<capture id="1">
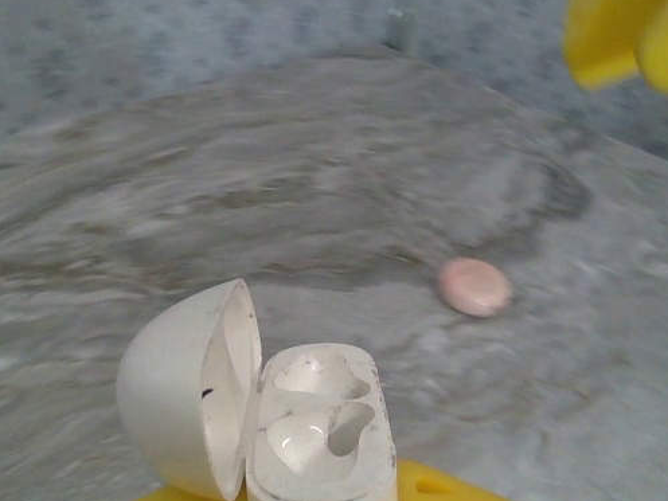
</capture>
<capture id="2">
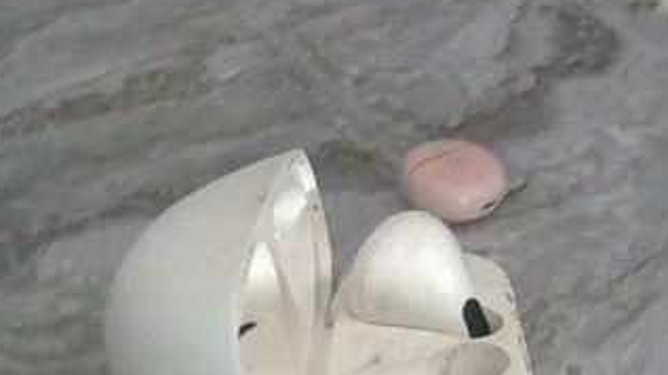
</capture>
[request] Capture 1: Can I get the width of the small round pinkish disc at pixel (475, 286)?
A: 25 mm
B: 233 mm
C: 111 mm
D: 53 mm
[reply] D: 53 mm
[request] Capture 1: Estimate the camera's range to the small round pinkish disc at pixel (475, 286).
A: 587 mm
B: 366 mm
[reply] B: 366 mm
